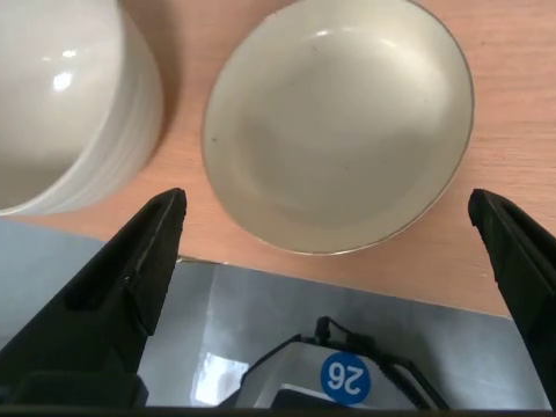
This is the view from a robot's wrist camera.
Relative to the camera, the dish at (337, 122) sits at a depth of 23.0 centimetres.
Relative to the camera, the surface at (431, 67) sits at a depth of 19.3 centimetres.
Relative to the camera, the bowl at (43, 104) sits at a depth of 29.0 centimetres.
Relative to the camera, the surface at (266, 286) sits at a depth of 104.1 centimetres.
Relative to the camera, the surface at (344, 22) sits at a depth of 21.7 centimetres.
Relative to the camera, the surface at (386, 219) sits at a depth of 20.1 centimetres.
